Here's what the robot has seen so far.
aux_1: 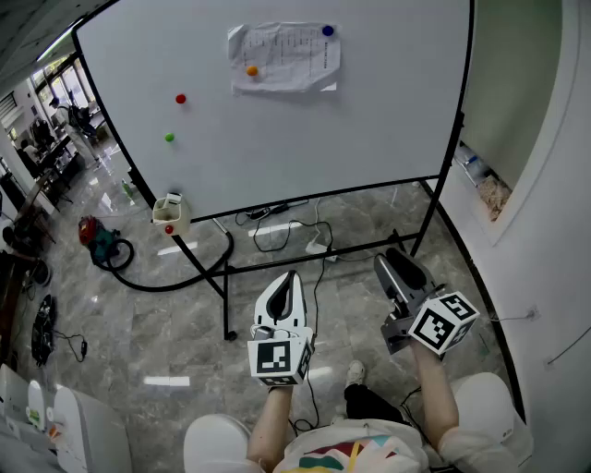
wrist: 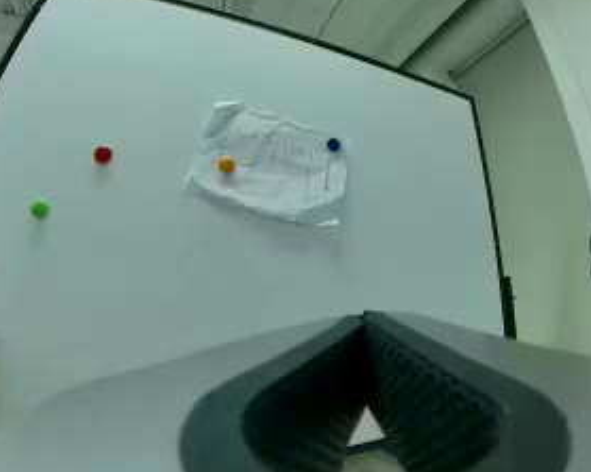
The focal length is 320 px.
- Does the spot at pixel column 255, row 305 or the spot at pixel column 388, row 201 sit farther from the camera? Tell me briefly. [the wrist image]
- It would be the spot at pixel column 388, row 201.
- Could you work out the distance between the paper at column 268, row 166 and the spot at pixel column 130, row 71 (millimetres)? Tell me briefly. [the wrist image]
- Roughly 338 millimetres in a straight line.
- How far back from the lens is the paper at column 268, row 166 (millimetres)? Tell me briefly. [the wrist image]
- That's 624 millimetres.
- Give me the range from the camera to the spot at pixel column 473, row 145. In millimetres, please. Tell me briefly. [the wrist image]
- 811 millimetres from the camera.
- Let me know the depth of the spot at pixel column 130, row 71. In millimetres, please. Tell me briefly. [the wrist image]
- Close to 562 millimetres.
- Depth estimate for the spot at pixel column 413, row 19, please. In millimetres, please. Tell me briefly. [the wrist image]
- About 1623 millimetres from the camera.
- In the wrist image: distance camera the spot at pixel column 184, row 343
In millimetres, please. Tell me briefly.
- Roughly 520 millimetres.
